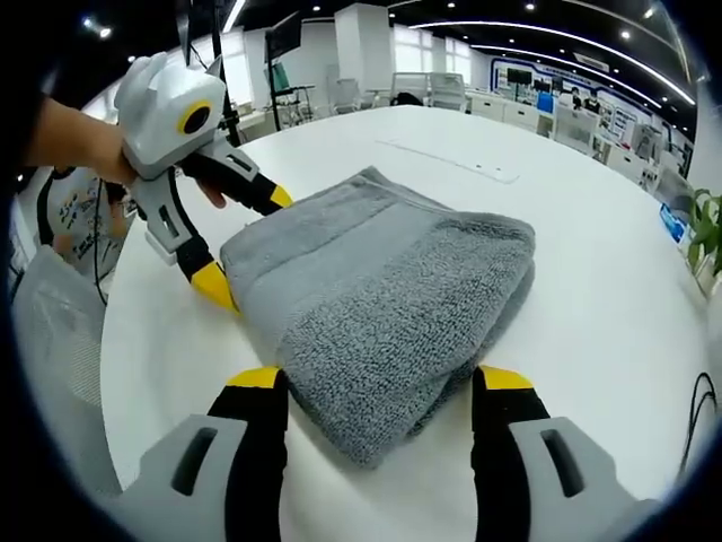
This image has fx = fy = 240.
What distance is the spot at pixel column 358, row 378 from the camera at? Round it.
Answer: 0.09 m
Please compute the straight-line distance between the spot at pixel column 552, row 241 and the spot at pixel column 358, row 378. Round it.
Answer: 0.24 m
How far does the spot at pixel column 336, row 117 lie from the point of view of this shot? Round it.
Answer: 0.79 m
